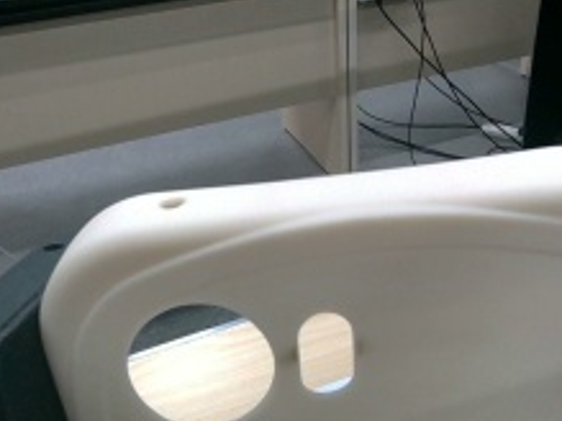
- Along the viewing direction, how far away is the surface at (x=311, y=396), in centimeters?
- The depth of the surface at (x=311, y=396) is 7.7 centimeters.
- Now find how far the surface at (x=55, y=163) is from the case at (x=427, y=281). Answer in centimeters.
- The straight-line distance between the case at (x=427, y=281) and the surface at (x=55, y=163) is 234.9 centimeters.
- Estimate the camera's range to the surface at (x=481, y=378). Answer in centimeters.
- From the viewpoint of this photo, the surface at (x=481, y=378) is 7.8 centimeters away.
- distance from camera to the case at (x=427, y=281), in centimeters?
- The case at (x=427, y=281) appears at a camera distance of 7.0 centimeters.
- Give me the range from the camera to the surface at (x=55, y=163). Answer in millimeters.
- Looking through the camera, the surface at (x=55, y=163) is about 2229 millimeters away.
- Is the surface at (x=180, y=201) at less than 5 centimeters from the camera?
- No
